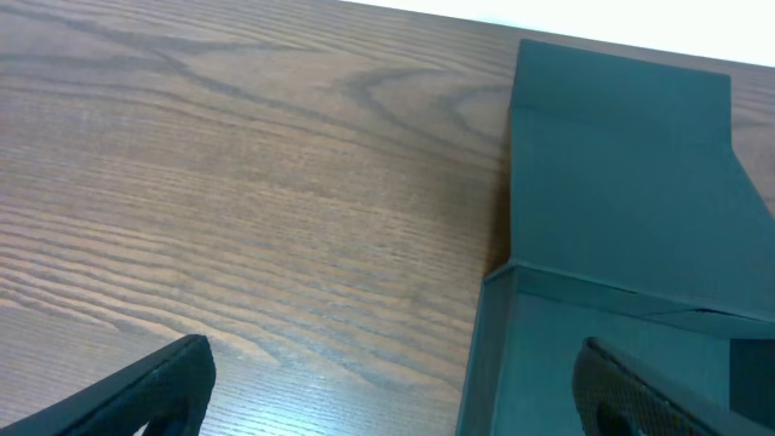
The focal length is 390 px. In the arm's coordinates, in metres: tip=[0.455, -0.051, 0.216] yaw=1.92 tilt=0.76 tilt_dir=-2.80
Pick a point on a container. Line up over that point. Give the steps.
Container: pixel (630, 182)
Where the gripper would land: (385, 345)
Offset right in the picture ≈ 0.190 m
Offset up in the picture ≈ 0.124 m
Picture right, in the arm's axes = (cos(yaw), sin(yaw)) = (cos(1.92), sin(1.92)) = (-0.342, 0.940)
Picture up, in the arm's axes = (-sin(yaw), cos(yaw)) = (-0.940, -0.342)
Move = offset right × picture right + offset up × picture up = 0.190 × (-0.342, 0.940) + 0.124 × (-0.940, -0.342) = (-0.182, 0.136) m
Target = tip + move = (0.455, -0.051) + (-0.182, 0.136) = (0.273, 0.085) m
Length of the move = √((-0.182)² + 0.136²) = 0.227 m
Lined up before the move (within 0.02 m)? 0.227 ≥ 0.02, so no
